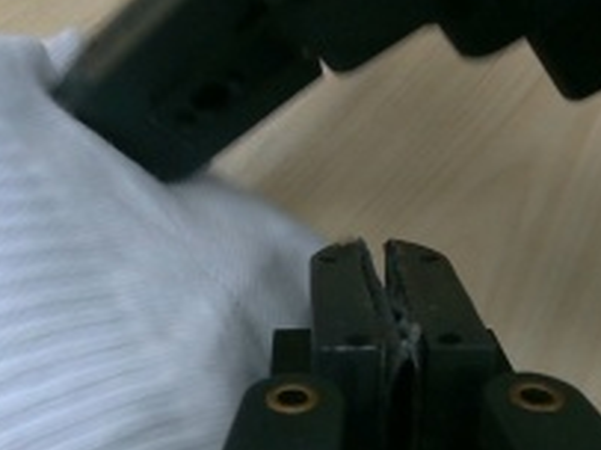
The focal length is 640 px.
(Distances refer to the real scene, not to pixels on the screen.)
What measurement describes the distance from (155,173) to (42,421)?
0.152ft

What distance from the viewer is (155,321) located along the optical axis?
0.097 meters

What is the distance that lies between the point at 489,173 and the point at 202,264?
9.0 centimetres

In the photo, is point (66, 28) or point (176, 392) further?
point (66, 28)

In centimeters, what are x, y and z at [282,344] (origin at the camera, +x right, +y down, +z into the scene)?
(-0.2, 1.6, 8.7)

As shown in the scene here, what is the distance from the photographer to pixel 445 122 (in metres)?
0.171

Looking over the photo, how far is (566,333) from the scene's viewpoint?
0.154 metres

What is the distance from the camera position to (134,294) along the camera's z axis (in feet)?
0.324

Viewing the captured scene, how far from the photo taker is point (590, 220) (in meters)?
0.171

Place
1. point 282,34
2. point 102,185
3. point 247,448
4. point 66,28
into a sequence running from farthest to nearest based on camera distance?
point 66,28 > point 102,185 > point 282,34 > point 247,448

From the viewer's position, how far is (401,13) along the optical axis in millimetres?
76

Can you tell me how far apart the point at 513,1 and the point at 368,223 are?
0.086 meters

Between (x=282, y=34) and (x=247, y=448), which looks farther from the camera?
(x=282, y=34)

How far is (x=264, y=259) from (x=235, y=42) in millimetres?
39

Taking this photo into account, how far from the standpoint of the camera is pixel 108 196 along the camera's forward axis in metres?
0.117

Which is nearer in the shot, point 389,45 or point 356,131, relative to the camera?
point 389,45

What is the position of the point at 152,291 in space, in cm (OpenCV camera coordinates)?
(-2.3, 1.1, 10.1)

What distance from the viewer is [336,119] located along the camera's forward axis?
0.160 m

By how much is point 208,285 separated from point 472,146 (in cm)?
9.4

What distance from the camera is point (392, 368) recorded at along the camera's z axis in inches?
3.14

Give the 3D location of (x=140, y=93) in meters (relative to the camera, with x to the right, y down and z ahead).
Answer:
(-0.025, -0.020, 0.101)

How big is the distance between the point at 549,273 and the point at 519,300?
0.013m

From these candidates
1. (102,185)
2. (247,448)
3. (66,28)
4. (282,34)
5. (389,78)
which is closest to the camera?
(247,448)
